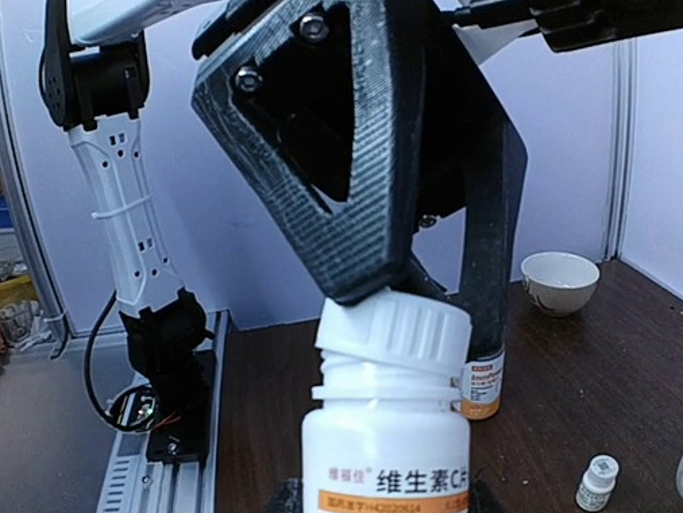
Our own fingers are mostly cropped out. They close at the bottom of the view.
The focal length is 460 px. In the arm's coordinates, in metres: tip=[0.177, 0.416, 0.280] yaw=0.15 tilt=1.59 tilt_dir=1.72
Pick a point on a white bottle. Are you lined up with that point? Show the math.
White bottle: at (386, 479)
Going straight down, the gripper lands at: (388, 505)
Offset right in the image: about 0.001 m
Offset up in the image: about -0.015 m (as if seen from straight overhead; perspective puts the point's pixel above the landing spot)
Image right, in the arm's axes = (cos(yaw), sin(yaw)) = (cos(0.15), sin(0.15)) = (0.989, 0.149)
Image up, in the arm's axes = (-sin(yaw), cos(yaw)) = (-0.149, 0.989)
Move = offset right * image right + offset up * image up = 0.001 * (0.989, 0.149) + (-0.015) * (-0.149, 0.989) = (0.003, -0.015) m
New position = tip + move = (0.177, 0.416) + (0.003, -0.015) = (0.180, 0.401) m
Distance to move = sqrt(0.003^2 + (-0.015)^2) = 0.015 m
Lined up (within 0.02 m)? 0.015 < 0.02, so yes
